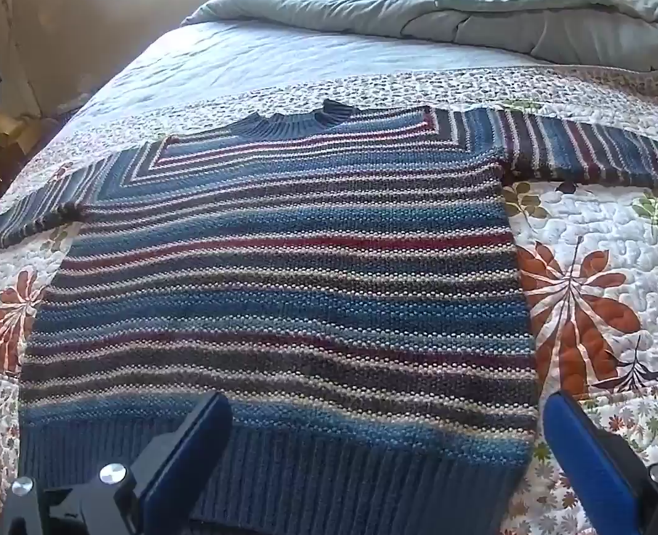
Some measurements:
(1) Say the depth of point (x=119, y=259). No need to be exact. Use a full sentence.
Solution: Point (x=119, y=259) sits 38 cm from the camera.
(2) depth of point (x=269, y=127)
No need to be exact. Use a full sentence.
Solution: From the viewpoint of this photo, point (x=269, y=127) is 54 cm away.
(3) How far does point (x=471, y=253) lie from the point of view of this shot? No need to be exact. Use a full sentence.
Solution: Point (x=471, y=253) sits 31 cm from the camera.
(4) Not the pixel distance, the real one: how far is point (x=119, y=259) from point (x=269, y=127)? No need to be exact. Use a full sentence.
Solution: As the crow flies, point (x=119, y=259) to point (x=269, y=127) is 29 cm.
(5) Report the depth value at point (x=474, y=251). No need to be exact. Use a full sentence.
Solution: Point (x=474, y=251) is at a depth of 31 cm.
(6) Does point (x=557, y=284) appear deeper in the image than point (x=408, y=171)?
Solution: Nope
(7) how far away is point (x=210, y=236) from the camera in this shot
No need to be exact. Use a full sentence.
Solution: In camera coordinates, point (x=210, y=236) has a depth of 38 cm.
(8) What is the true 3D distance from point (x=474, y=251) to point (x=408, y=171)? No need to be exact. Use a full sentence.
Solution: The Euclidean distance from point (x=474, y=251) to point (x=408, y=171) measures 13 cm.
